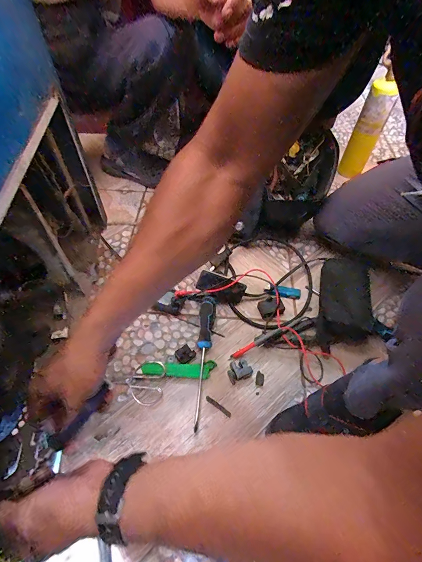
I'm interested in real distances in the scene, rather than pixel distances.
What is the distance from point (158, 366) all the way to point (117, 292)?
10.84 inches

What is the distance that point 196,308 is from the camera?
2.092ft

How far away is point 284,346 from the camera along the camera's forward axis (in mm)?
586

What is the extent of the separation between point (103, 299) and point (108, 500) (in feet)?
0.612

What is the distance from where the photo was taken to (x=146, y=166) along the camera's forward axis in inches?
34.65

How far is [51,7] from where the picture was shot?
1.789ft

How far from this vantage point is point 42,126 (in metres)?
0.378

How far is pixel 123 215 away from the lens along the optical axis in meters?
0.818

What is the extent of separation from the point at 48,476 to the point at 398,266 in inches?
29.35

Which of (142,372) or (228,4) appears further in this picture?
(142,372)

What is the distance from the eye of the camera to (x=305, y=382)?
553 millimetres

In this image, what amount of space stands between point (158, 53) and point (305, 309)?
2.130 feet

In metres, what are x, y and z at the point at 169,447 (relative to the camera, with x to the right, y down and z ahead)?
(-0.068, 0.274, 0.488)

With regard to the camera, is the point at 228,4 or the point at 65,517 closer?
the point at 65,517

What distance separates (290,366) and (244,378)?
0.096 metres

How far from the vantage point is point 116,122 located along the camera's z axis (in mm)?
805

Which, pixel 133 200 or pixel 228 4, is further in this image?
pixel 133 200

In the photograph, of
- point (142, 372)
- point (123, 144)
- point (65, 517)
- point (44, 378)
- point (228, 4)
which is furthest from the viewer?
point (123, 144)

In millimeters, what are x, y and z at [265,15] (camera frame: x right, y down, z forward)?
(42, -204, 228)

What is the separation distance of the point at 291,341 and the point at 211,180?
1.273ft

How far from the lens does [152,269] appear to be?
0.325 m

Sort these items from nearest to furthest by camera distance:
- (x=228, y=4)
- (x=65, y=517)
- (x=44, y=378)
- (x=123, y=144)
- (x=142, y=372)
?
(x=65, y=517) → (x=44, y=378) → (x=228, y=4) → (x=142, y=372) → (x=123, y=144)

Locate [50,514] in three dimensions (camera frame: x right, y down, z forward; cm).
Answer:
(-14.8, 21.5, 27.3)
